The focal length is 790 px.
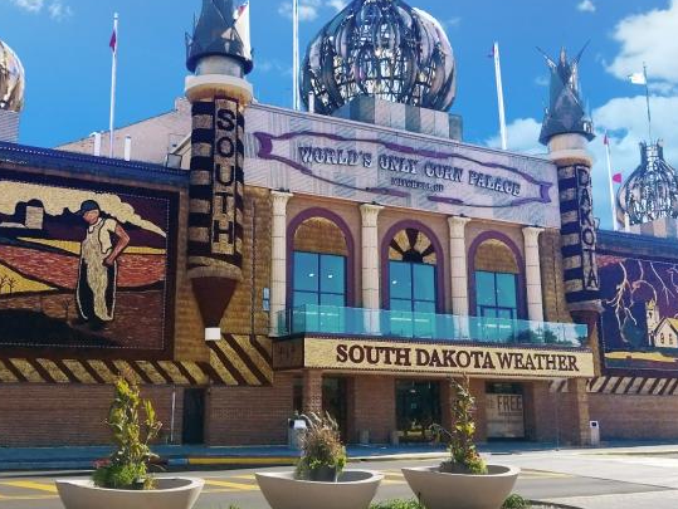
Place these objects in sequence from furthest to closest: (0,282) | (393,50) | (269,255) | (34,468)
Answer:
(393,50)
(269,255)
(0,282)
(34,468)

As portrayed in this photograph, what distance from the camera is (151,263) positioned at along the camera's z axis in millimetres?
31587

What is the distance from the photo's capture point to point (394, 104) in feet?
130

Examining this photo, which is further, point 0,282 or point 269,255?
point 269,255

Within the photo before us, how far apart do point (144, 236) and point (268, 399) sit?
843 centimetres

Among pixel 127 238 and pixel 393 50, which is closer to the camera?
pixel 127 238

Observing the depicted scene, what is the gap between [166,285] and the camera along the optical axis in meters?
31.7

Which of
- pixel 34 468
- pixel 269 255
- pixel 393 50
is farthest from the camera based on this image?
pixel 393 50

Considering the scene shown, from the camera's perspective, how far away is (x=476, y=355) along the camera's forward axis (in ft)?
115

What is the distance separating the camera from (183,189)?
108 feet

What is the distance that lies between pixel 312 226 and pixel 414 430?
10.4 metres

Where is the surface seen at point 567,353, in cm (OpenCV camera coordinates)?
(1078, 468, 3755)

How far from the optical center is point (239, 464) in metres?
25.7

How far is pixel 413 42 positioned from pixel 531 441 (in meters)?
20.6

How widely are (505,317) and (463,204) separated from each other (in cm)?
602

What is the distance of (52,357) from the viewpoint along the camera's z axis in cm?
2907

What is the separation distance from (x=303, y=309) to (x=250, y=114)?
359 inches

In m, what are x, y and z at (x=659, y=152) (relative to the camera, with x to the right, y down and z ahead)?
(22.25, -7.08, 55.51)

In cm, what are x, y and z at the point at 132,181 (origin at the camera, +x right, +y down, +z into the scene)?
(-842, -298, 3188)

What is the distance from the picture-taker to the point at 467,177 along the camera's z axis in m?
39.8

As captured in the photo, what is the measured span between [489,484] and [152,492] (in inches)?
205

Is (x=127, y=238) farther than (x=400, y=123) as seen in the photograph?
No

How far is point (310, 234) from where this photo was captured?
1404 inches
